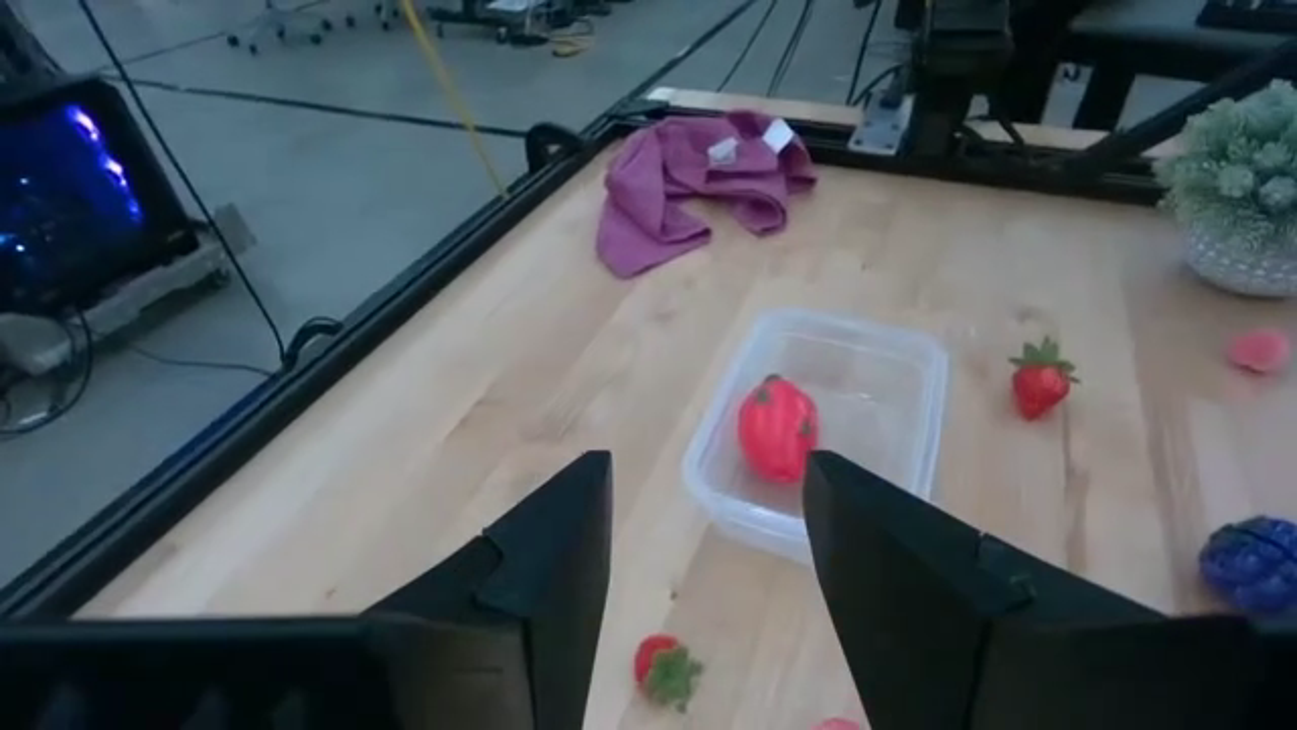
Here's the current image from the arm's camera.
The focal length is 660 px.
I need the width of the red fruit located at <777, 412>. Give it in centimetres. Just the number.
4
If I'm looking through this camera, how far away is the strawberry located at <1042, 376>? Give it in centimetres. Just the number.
41
